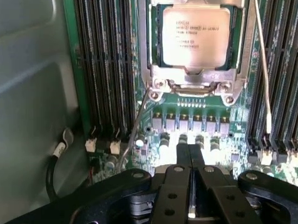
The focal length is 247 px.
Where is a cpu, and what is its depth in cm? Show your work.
Location: (195, 37)
Endpoints: (162, 34), (229, 39)
Apparent size = sqrt((229 - 162)^2 + (39 - 34)^2) = 67 px
True size: about 4.3 cm
Distance from the camera = focal length * true size / apparent size = 247 * 4.3 / 67 = 15.9 cm
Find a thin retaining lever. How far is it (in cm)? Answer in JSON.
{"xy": [263, 54], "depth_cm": 16.1}
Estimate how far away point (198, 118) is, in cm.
18.9
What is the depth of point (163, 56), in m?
0.168
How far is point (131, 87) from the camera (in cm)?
18.4
